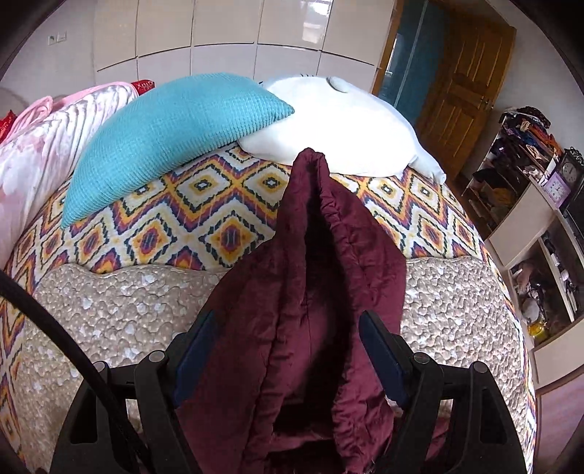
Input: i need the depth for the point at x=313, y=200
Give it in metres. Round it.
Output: 0.20
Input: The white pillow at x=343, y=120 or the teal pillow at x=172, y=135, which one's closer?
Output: teal pillow
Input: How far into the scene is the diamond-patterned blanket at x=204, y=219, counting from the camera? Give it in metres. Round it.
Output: 0.32
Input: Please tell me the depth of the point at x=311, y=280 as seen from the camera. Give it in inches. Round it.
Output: 7
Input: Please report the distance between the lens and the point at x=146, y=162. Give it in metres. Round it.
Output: 0.28
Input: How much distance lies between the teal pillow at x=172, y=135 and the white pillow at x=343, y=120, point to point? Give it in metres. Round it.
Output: 0.29
